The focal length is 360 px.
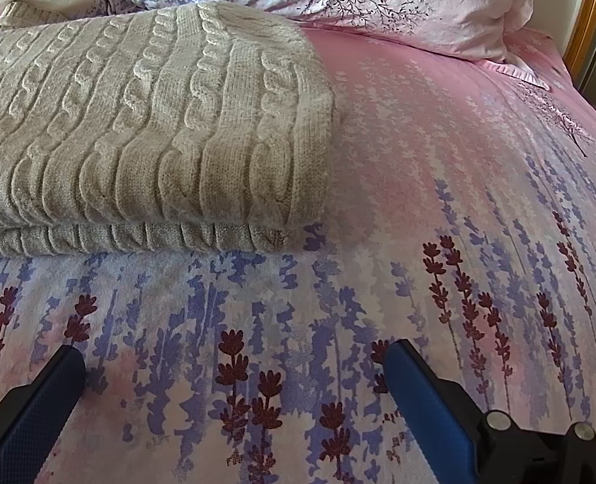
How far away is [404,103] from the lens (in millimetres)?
230

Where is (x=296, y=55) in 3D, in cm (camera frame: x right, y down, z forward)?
(0.2, -9.2, 16.1)

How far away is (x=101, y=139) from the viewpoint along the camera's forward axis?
0.103 metres

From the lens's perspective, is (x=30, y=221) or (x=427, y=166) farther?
(x=427, y=166)

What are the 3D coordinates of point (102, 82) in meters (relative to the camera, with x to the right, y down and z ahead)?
(-0.081, -0.070, 0.127)

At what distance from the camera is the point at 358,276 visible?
0.459ft

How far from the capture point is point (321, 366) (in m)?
0.116

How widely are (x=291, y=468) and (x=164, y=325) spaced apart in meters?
0.065

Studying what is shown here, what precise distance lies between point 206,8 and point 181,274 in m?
0.171

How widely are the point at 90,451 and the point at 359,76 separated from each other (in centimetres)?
27.2

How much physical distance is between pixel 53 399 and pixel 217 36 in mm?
181

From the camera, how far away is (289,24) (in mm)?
204

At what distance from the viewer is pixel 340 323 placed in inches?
4.99

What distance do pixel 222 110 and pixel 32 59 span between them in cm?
11.9

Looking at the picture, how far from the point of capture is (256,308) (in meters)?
0.126

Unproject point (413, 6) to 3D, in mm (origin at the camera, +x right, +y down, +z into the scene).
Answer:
(111, -203, 255)

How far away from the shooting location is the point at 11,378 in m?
0.091

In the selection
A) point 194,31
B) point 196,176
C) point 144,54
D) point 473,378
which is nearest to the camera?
point 196,176

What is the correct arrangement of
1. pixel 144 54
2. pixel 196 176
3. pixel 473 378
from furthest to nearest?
pixel 144 54
pixel 473 378
pixel 196 176

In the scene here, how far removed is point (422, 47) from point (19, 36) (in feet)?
1.105

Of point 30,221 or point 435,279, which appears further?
point 435,279

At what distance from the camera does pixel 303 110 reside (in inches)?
4.46

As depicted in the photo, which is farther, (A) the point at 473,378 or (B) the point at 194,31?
(B) the point at 194,31
